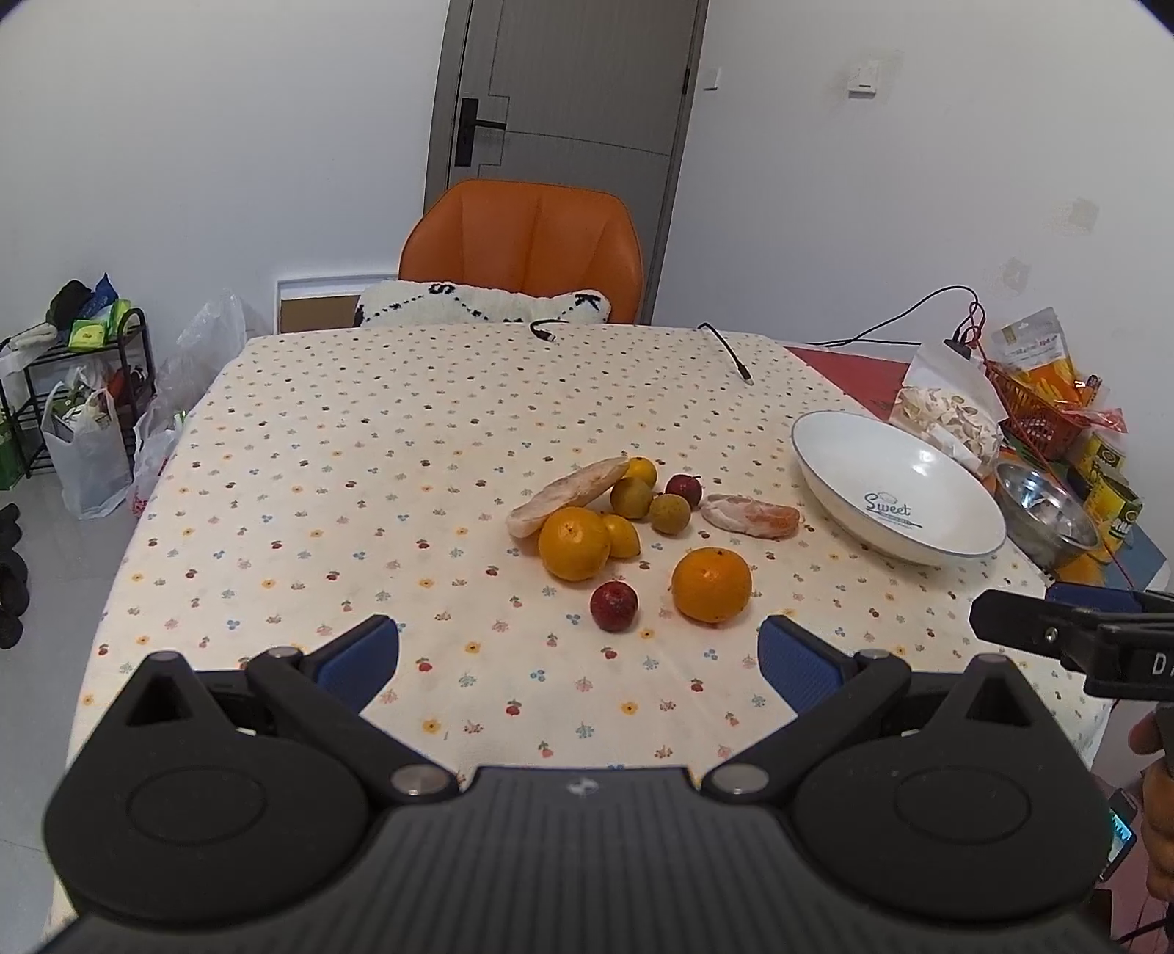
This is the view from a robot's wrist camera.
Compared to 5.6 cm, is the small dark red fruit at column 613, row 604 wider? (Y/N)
N
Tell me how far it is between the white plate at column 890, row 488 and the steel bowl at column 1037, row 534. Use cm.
About 15.4 cm.
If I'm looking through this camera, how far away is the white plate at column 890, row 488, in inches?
17.0 in, roughly.
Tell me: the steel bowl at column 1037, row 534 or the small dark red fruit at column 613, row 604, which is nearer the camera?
The small dark red fruit, by the look of it.
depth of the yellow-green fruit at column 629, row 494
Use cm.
Somewhere near 34.2 cm.
